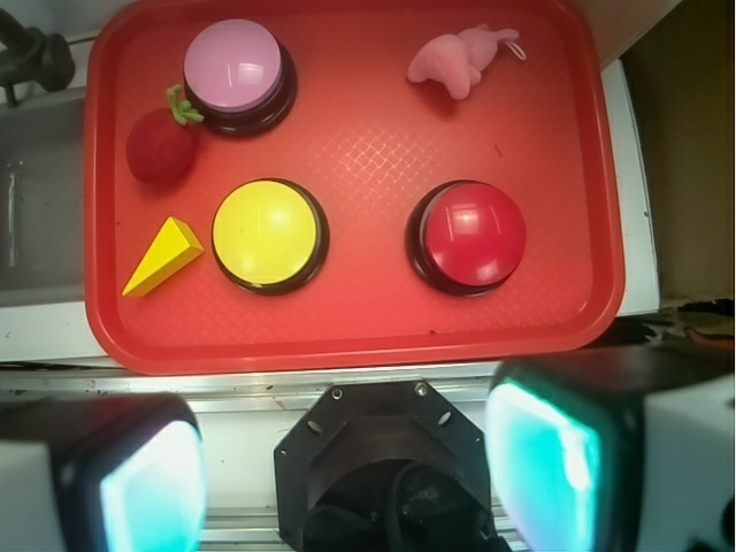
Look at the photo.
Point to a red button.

(x=469, y=237)

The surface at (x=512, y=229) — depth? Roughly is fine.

It's 26 cm away.

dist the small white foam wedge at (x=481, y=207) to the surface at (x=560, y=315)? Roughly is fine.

I can't see the small white foam wedge here.

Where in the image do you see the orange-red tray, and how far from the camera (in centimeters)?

(x=358, y=334), 29 cm

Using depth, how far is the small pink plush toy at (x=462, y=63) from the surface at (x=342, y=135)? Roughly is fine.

Just about 10 cm.

